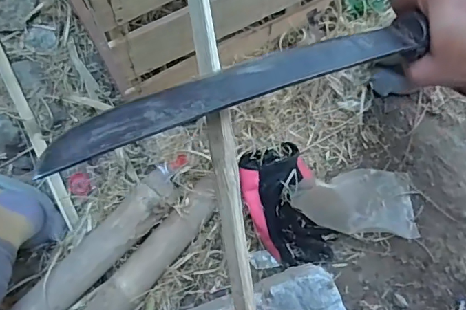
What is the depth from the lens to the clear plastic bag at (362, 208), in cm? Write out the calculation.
Edge pixels: (290, 196), (413, 206)
Physical size across the view ≈ 16.3 cm
Size in the image = √((413 − 290)² + (206 − 196)²) = 123 px
Focal length ≈ 450 px
Distance = focal length × physical size / size in the image = 450 × 16.3 / 123 = 59.6 cm
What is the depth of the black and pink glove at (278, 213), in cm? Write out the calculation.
Edge pixels: (263, 149), (308, 263)
Physical size across the view ≈ 16.4 cm
Size in the image = √((308 − 263)² + (263 − 149)²) = 123 px
Distance = focal length × physical size / size in the image = 450 × 16.4 / 123 = 60.0 cm
